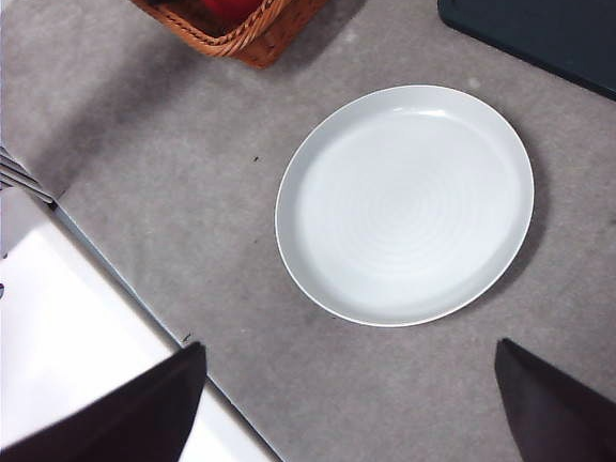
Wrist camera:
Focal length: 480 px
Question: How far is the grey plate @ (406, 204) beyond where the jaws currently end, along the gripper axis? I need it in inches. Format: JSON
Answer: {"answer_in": 9.2}

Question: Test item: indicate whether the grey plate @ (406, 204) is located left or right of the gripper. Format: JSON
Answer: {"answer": "right"}

